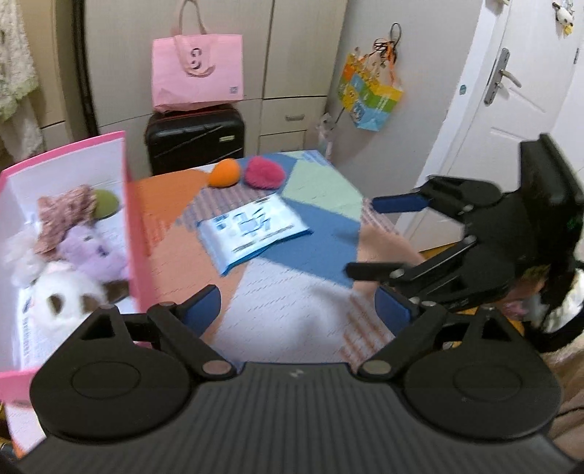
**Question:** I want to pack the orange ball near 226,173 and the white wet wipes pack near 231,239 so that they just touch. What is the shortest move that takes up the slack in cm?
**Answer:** 6cm.

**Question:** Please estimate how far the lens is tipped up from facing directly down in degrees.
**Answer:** 43°.

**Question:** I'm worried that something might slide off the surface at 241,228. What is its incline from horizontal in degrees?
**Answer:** 4°.

